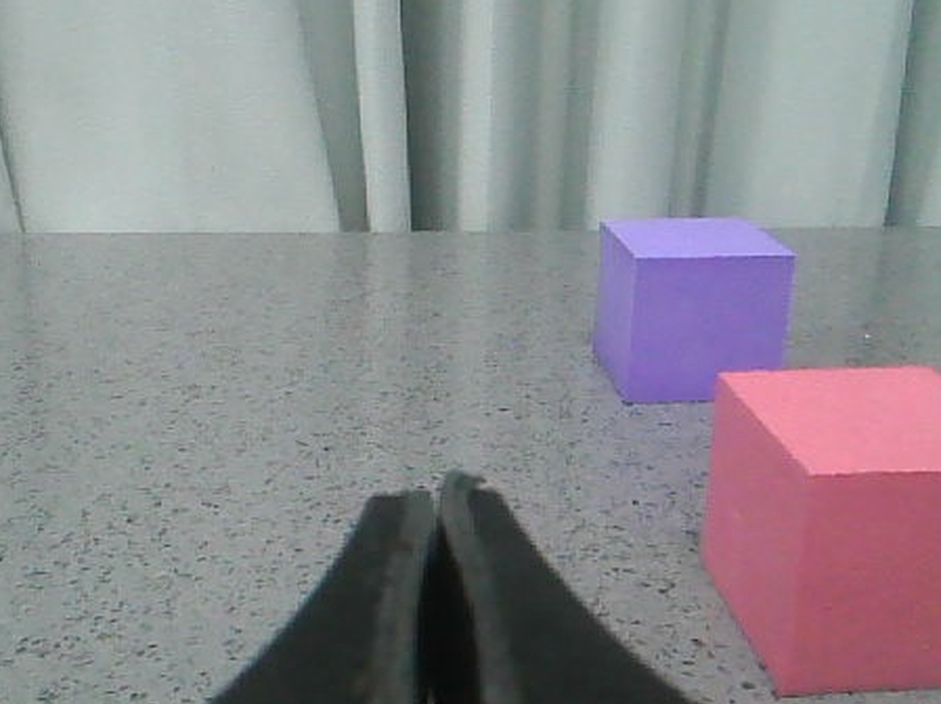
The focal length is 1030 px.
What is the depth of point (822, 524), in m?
0.231
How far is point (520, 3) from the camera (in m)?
0.639
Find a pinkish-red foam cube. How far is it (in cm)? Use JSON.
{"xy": [883, 518], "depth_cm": 23.1}
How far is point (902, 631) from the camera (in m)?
0.241
